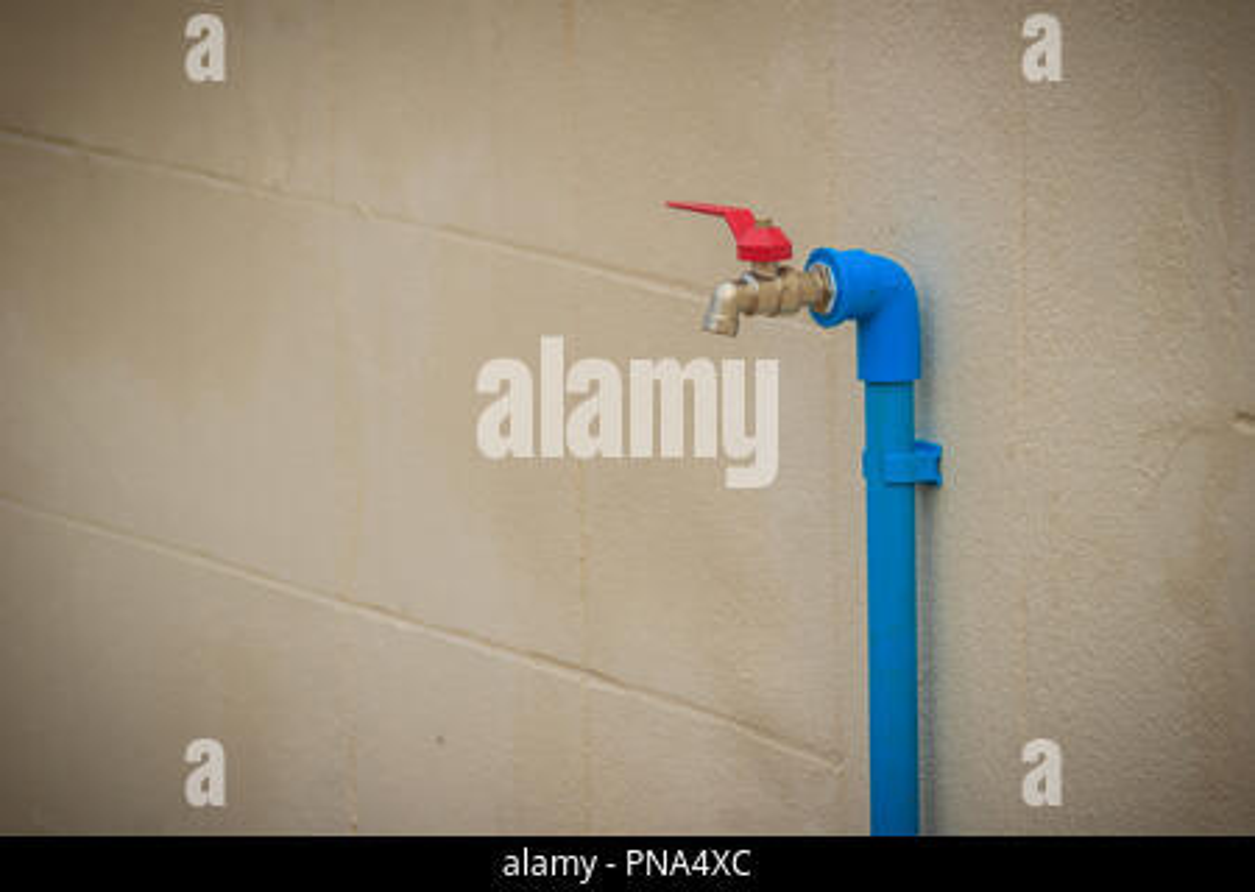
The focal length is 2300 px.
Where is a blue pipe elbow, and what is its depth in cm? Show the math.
Location: (874, 313)
Edges: (843, 252), (910, 380)
Size in pixels = √((910 − 843)² + (380 − 252)²) = 144 px
Real size ≈ 6.3 cm
Depth = focal length × real size / size in pixels = 2300 × 6.3 / 144 = 100.6 cm
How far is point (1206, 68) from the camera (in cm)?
92.8
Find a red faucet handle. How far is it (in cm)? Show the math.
Location: (746, 229)
Edges: (667, 202), (790, 255)
Size in pixels = √((790 − 667)² + (255 − 202)²) = 134 px
Real size ≈ 5.7 cm
Depth = focal length × real size / size in pixels = 2300 × 5.7 / 134 = 97.8 cm
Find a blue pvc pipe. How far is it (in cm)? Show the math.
Location: (885, 517)
Edges: (874, 255), (902, 834)
Size in pixels = √((902 − 874)² + (834 − 255)²) = 580 px
Real size ≈ 26.0 cm
Depth = focal length × real size / size in pixels = 2300 × 26.0 / 580 = 103.1 cm
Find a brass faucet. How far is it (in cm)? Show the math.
Location: (759, 274)
Edges: (667, 202), (824, 310)
Size in pixels = √((824 − 667)² + (310 − 202)²) = 191 px
Real size ≈ 8.1 cm
Depth = focal length × real size / size in pixels = 2300 × 8.1 / 191 = 97.5 cm
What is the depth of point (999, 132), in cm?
99.8
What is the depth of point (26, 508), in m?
1.459
